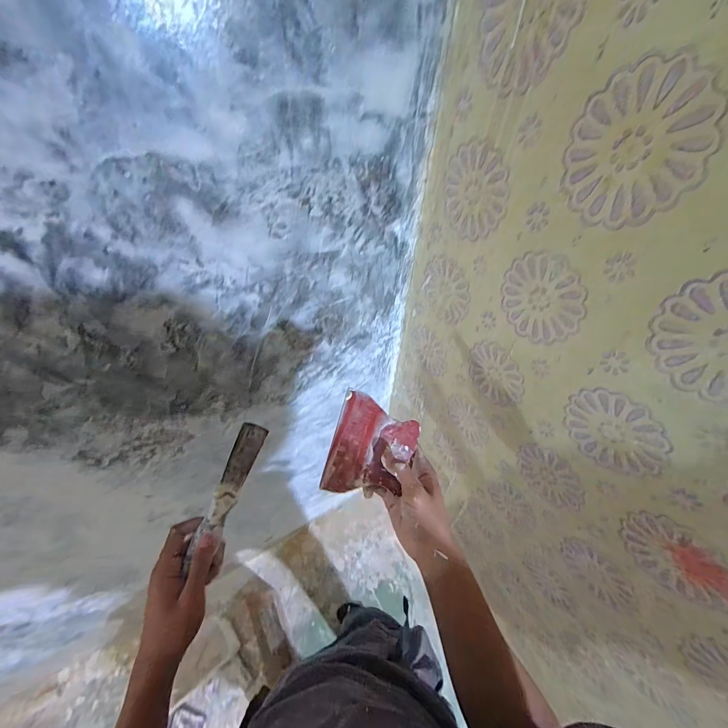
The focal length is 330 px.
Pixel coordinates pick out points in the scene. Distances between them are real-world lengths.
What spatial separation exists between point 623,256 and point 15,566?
111.0cm

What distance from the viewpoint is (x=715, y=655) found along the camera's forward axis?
1.197 ft

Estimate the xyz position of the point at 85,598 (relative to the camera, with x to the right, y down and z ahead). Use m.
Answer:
(-0.769, 0.648, 0.905)

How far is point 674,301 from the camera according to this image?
26.7cm

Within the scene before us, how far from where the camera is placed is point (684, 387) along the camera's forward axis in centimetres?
28.5

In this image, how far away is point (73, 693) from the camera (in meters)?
1.197

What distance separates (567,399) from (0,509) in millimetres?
833

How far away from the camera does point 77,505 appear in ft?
1.942

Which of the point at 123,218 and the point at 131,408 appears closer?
the point at 123,218

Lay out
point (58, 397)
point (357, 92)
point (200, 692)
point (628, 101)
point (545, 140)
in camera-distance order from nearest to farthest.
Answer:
point (628, 101) < point (545, 140) < point (357, 92) < point (58, 397) < point (200, 692)

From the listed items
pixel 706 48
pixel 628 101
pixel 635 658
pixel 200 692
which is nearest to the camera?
pixel 706 48

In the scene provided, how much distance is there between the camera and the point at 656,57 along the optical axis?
0.735 ft

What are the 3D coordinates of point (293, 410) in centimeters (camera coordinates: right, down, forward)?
(-15.6, 10.3, 72.8)

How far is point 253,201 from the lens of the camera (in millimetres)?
365

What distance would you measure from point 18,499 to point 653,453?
0.855 meters

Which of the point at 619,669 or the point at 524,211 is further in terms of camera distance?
the point at 619,669

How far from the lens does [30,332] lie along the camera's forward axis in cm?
34.8

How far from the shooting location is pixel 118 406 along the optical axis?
0.481 m

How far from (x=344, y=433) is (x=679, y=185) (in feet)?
1.211

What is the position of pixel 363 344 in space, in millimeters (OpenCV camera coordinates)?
(-1, -39, 675)

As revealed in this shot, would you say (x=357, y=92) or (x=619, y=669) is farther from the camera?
(x=619, y=669)

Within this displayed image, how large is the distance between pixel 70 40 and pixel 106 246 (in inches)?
6.10

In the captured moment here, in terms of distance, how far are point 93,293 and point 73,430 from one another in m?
0.241
